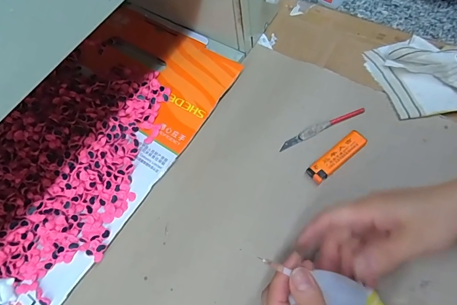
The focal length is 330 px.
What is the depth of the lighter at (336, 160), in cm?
40.4
